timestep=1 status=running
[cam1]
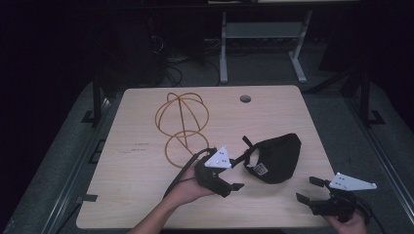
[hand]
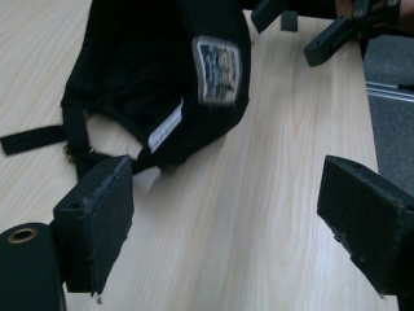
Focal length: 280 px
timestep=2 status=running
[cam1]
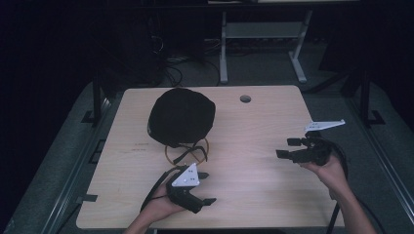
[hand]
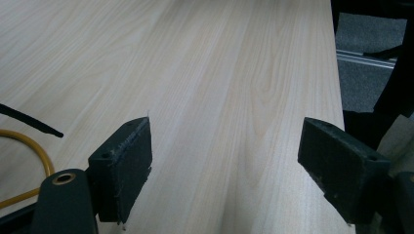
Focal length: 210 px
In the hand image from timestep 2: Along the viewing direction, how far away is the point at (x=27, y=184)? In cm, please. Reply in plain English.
Seen from the camera, the point at (x=27, y=184) lies at a depth of 15.5cm.
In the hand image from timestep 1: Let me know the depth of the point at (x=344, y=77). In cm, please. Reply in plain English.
Looking through the camera, the point at (x=344, y=77) is about 29.8cm away.
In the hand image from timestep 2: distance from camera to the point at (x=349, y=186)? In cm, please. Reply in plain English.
Looking through the camera, the point at (x=349, y=186) is about 7.2cm away.
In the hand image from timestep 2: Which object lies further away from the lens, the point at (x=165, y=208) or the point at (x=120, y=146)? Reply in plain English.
Comparing the point at (x=165, y=208) with the point at (x=120, y=146), the object at greater depth is the point at (x=165, y=208).
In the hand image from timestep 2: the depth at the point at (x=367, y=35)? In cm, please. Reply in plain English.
The camera depth at the point at (x=367, y=35) is 137.8cm.
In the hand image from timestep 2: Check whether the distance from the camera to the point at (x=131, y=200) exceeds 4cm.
Yes
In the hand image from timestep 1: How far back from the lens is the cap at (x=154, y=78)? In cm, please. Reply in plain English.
The z-distance from the camera to the cap at (x=154, y=78) is 27.8cm.
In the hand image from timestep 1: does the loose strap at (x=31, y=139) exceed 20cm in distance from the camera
Yes
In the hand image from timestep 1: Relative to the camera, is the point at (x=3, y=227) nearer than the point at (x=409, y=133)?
Yes
